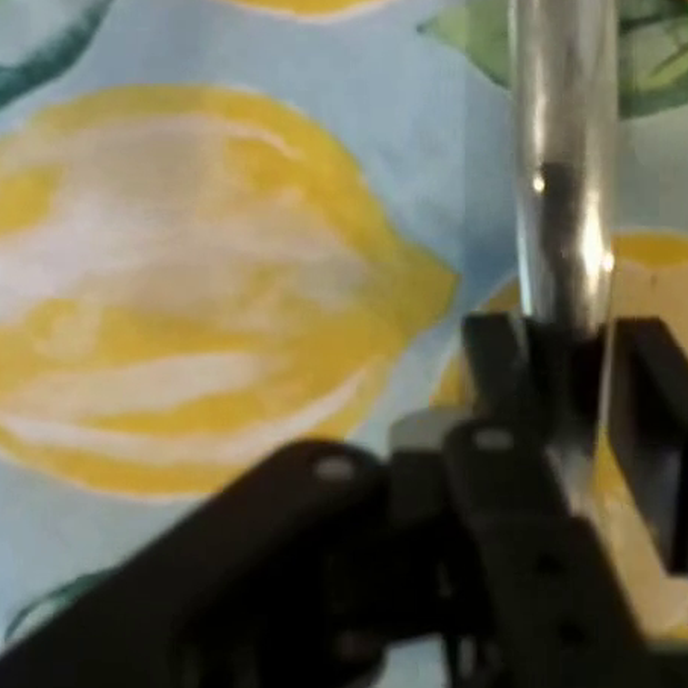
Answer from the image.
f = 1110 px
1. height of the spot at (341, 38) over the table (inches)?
0.0
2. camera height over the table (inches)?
6.9
